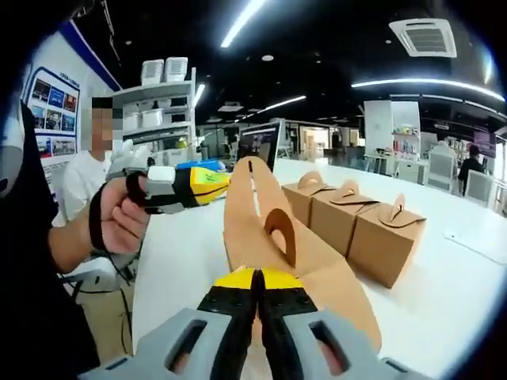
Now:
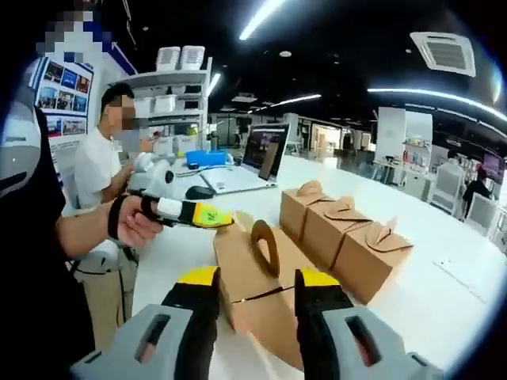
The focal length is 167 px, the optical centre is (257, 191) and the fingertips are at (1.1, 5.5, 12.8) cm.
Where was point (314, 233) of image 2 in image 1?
[322, 222]
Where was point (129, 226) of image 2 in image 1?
[117, 222]
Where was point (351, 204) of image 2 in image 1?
[355, 189]
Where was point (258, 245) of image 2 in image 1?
[272, 237]
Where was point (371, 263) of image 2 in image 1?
[389, 239]
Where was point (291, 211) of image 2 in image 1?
[295, 204]
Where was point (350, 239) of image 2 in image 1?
[363, 220]
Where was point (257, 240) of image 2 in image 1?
[271, 232]
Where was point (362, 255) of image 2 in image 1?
[378, 233]
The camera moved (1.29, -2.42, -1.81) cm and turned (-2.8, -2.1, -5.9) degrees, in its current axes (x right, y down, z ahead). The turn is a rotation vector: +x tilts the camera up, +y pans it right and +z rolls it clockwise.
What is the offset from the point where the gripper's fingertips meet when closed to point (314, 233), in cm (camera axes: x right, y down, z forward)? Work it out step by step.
In image 1: (322, 222)
Lens distortion: small
Corrected for the turn = (322, 222) rotated by (2.8, 2.1, 5.9) degrees = (325, 221)
Parallax in y = 221 - 233 = -12 px
Pixels from centre = 221 - 191 = 30 px
Depth = (focal length · move down - pixels from centre · move ahead) / parallax = (167 · (-2.42) - 30 · (-1.81)) / (-12) = (-404.14 - (-54.3)) / (-12) = -349.84 / (-12) = 29.2 cm
Right of the camera ≈ 10.7 cm
Down from the camera ≈ 8.0 cm
Offset = (right, down, depth) - fingertips = (10.7, 8.0, 29.2) - (1.1, 5.5, 12.8) = (9.6, 2.5, 16.4) cm
Is that point where the fingertips would close? no
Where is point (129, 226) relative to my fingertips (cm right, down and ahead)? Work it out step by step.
In image 1: (117, 222)
Lens distortion: too large to triangulate
Depth by eye ≈ 19.2 cm
Right of the camera ≈ -19.1 cm
Down from the camera ≈ 5.2 cm
Offset = (right, down, depth) - fingertips = (-19.1, 5.2, 19.2) - (1.1, 5.5, 12.8) = (-20.2, -0.3, 6.4) cm
Is that point where the fingertips would close? no
